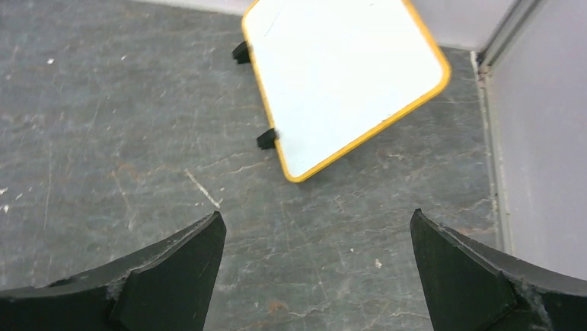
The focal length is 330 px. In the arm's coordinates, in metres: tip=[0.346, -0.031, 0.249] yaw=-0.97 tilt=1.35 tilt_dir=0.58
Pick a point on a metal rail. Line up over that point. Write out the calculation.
Metal rail: pixel (491, 151)
Going straight down, the gripper lands at: (301, 294)
Error right in the image ≈ 0.265 m
Error up in the image ≈ 0.198 m
Image right, in the arm's axes = (cos(yaw), sin(yaw)) = (cos(-0.97), sin(-0.97)) = (0.565, -0.825)
Image up, in the arm's axes = (-sin(yaw), cos(yaw)) = (0.825, 0.565)
Move = error right × image right + error up × image up = 0.265 × (0.565, -0.825) + 0.198 × (0.825, 0.565) = (0.313, -0.107) m
Goal = tip + move = (0.346, -0.031) + (0.313, -0.107) = (0.659, -0.138) m
Distance to move = √(0.313² + (-0.107)²) = 0.331 m
Lined up before moving (within 0.02 m)? 0.331 ≥ 0.02, so no
